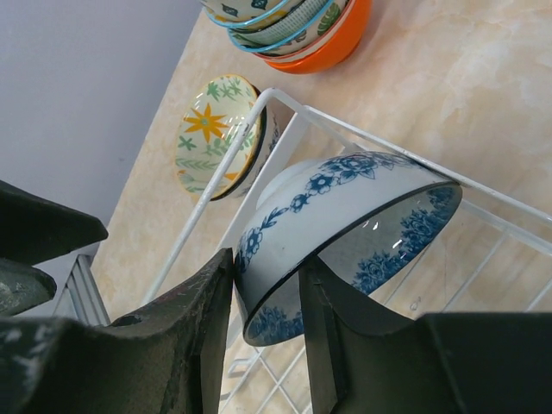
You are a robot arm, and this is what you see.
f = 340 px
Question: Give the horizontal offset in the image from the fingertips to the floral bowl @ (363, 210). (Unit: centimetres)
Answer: right 3.2cm

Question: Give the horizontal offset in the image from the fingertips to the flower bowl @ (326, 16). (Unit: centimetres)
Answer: right 4.1cm

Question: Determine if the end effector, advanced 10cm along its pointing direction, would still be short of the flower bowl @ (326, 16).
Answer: yes

